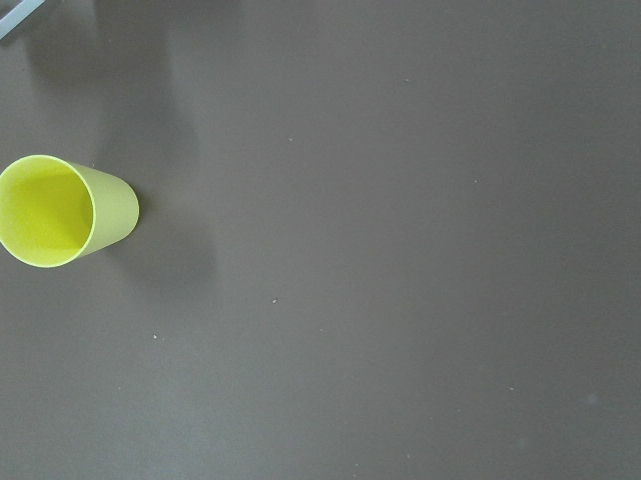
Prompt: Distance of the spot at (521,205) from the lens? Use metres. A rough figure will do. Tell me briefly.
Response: The spot at (521,205) appears at a camera distance of 0.35 meters.

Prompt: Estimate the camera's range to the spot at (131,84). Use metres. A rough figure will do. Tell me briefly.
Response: Looking through the camera, the spot at (131,84) is about 0.37 meters away.

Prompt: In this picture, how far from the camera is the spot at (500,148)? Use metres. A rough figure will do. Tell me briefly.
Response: The depth of the spot at (500,148) is 0.35 meters.

